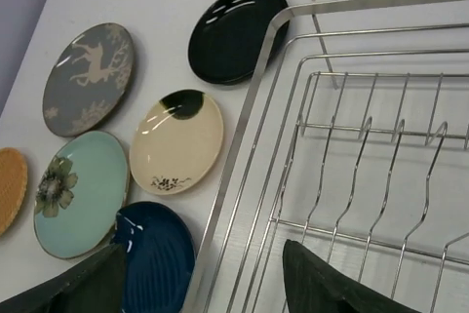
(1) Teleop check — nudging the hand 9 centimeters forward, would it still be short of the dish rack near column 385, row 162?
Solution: yes
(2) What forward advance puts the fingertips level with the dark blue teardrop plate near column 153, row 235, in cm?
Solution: Measured along the approach axis, the fingertips are short of the dark blue teardrop plate near column 153, row 235 by 19 centimeters.
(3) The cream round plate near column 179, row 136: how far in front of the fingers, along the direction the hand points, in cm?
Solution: The approach depth from the fingertips to the cream round plate near column 179, row 136 is about 32 centimeters.
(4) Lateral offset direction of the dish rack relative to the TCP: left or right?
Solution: With respect to the fingers, the dish rack is located on the right.
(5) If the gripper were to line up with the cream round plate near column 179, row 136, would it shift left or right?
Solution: The cream round plate near column 179, row 136 is positioned to the gripper's left.
